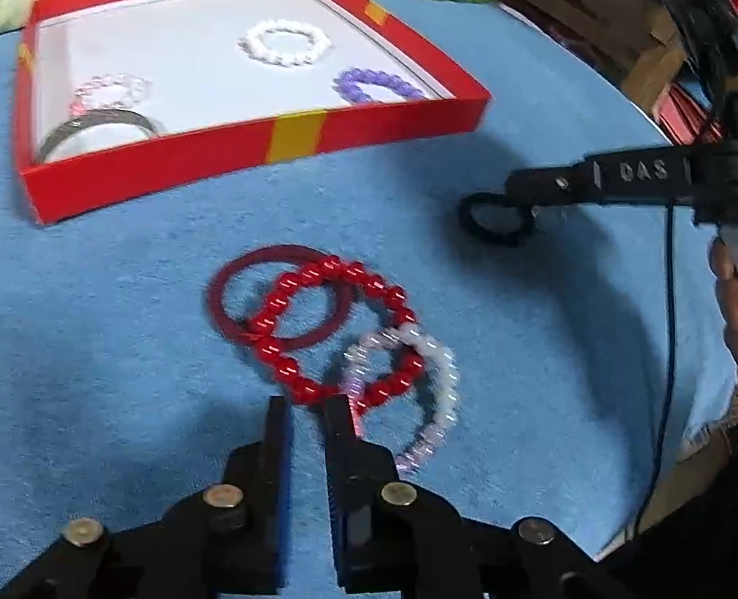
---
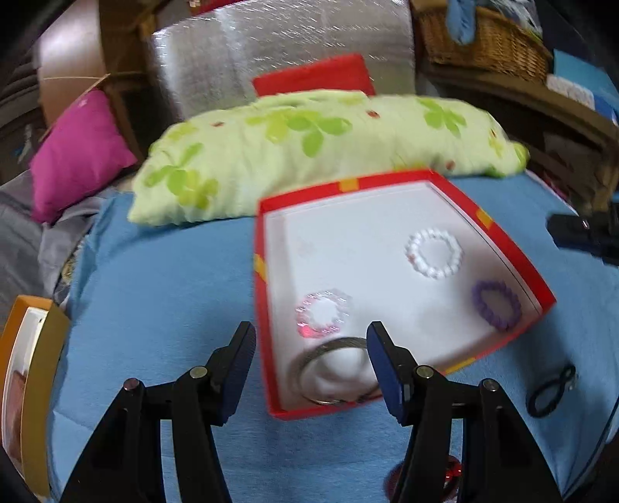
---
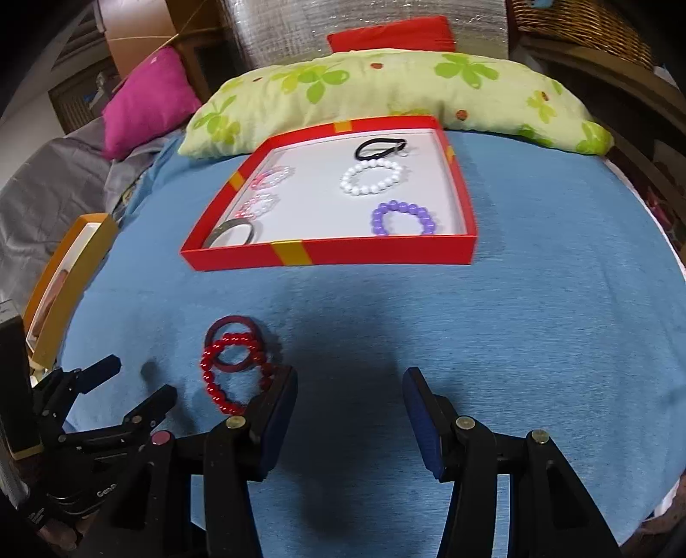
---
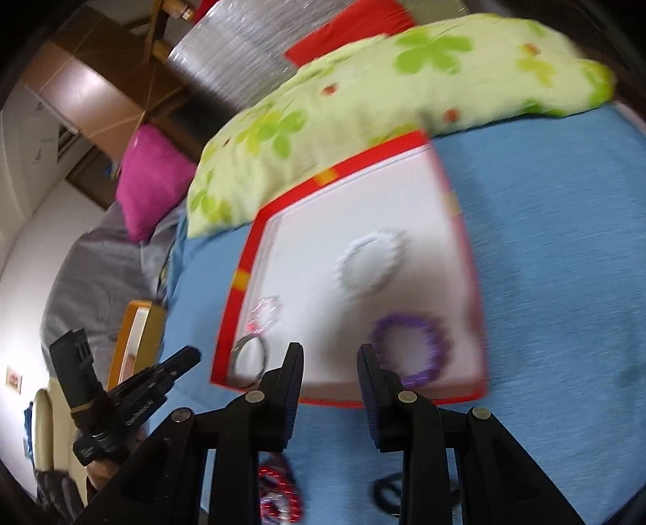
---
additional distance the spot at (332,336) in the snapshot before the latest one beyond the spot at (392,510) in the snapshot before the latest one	0.063 m
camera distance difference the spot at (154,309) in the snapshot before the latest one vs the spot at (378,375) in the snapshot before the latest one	0.077 m
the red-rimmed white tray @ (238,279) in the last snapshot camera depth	0.314 m
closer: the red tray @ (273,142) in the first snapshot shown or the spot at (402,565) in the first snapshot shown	the spot at (402,565) in the first snapshot shown
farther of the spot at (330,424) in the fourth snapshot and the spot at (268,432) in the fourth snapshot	the spot at (330,424) in the fourth snapshot
